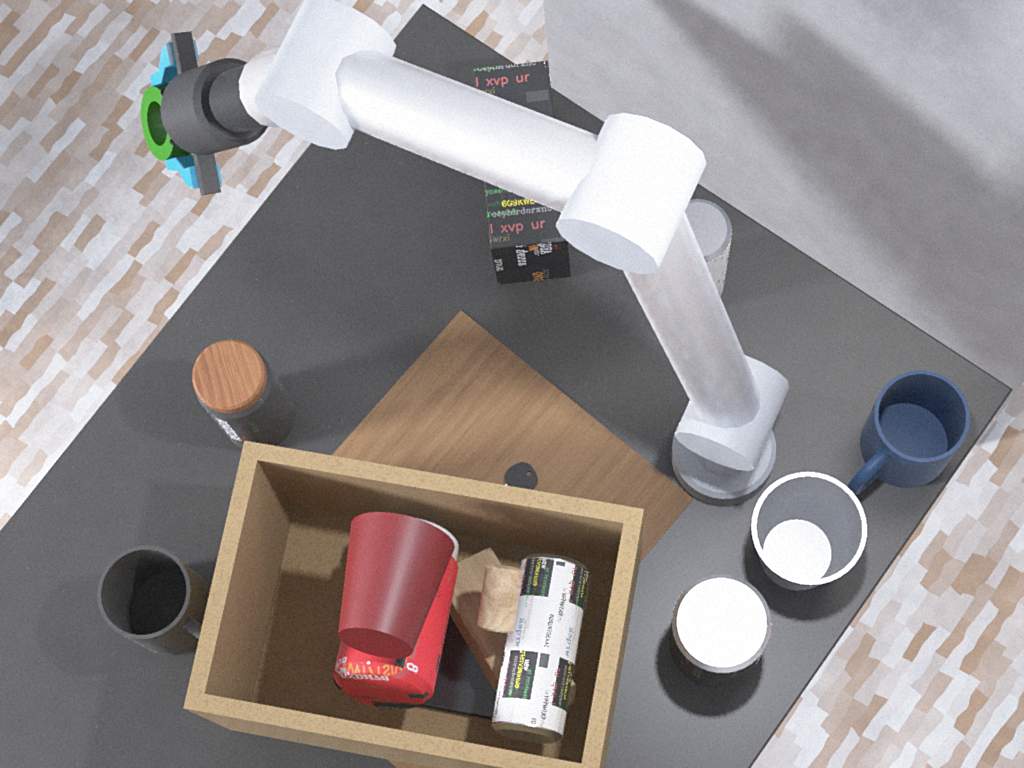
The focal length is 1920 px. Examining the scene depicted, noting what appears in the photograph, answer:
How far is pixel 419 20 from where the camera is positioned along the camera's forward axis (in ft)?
5.559

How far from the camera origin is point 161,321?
2446 mm

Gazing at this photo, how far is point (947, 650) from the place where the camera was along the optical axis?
7.480ft

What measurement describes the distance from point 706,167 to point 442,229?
0.568m

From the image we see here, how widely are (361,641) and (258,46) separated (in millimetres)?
1342

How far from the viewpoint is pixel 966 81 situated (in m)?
1.575

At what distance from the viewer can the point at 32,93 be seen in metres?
2.541

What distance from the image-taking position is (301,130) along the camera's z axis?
118.3 cm

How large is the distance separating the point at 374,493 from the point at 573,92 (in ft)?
2.828

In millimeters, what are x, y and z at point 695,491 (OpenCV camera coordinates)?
(148, 86, 1542)

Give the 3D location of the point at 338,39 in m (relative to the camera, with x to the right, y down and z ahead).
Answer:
(-0.104, -0.206, 1.147)

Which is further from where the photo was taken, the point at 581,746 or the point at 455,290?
the point at 455,290

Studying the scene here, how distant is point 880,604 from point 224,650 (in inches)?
43.37

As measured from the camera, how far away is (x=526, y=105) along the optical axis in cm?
156.7

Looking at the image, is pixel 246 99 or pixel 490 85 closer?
pixel 246 99

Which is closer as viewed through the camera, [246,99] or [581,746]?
[246,99]

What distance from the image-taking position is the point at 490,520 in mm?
1479
